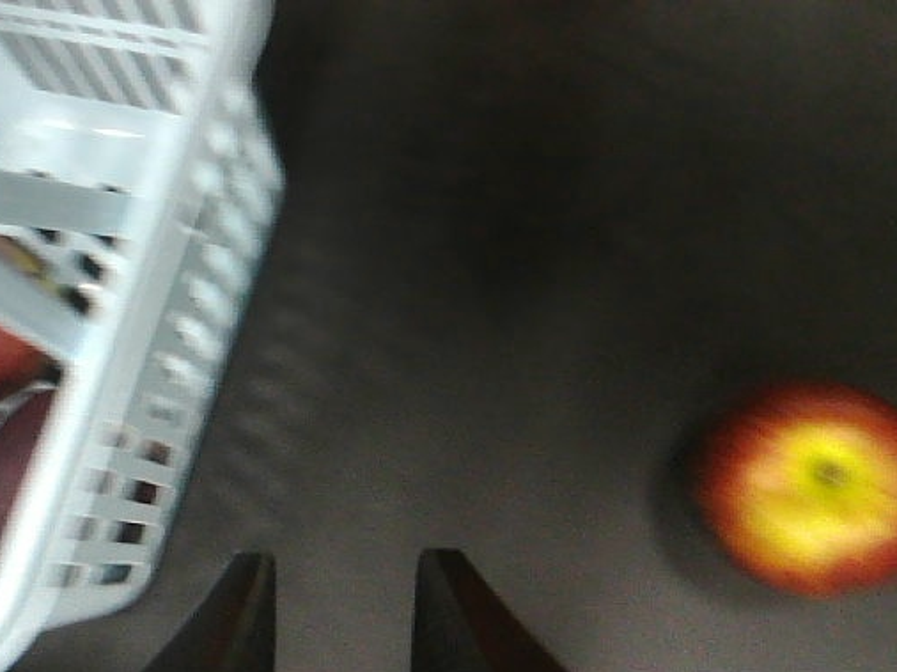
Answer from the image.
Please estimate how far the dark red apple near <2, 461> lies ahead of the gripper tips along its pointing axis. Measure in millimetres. Roughly 207 millimetres.
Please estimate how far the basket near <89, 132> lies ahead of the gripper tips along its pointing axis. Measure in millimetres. Roughly 353 millimetres.
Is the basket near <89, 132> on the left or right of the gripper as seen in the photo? Left.
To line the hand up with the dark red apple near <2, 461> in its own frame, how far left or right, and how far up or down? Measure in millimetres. Left: 129 millimetres; down: 73 millimetres.
